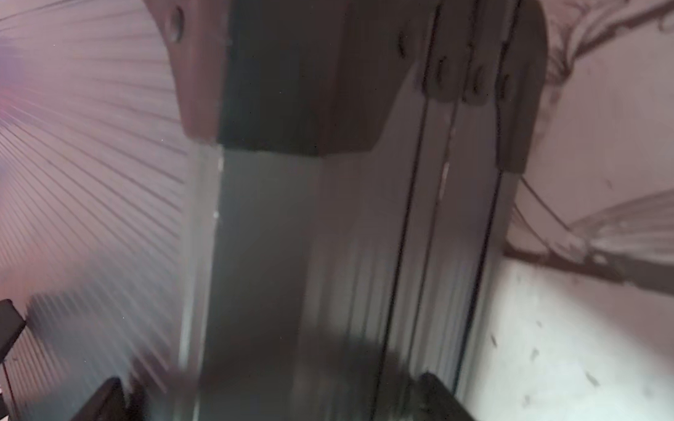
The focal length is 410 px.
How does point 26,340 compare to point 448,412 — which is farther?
point 26,340

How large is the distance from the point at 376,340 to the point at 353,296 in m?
0.015

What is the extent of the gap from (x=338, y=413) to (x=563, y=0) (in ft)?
0.380

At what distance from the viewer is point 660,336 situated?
0.117 m

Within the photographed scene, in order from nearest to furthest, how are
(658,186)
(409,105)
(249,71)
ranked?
(249,71) < (409,105) < (658,186)

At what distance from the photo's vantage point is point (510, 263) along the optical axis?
0.448 ft

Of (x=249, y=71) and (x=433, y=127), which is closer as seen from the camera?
(x=249, y=71)

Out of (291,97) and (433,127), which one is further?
(433,127)

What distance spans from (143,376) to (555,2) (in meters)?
0.137

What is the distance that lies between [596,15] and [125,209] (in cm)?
12.7

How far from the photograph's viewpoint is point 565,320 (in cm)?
12.9

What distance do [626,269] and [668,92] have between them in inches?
1.63

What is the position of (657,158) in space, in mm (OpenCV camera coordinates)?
(75, -13, 113)

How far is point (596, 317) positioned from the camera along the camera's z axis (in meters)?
0.124

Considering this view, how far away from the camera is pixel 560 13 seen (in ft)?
0.401

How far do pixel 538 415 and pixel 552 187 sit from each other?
2.41 inches

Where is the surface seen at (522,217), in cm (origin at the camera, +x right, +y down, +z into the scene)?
(5.3, 0.1, 13.3)

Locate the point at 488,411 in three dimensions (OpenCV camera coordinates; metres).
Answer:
(0.045, 0.057, 0.145)

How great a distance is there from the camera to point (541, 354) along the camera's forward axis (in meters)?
0.134

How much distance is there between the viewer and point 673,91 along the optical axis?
110 mm

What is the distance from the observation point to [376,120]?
0.065 metres

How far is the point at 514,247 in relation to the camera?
136mm

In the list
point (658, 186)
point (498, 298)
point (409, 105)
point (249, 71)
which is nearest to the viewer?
point (249, 71)
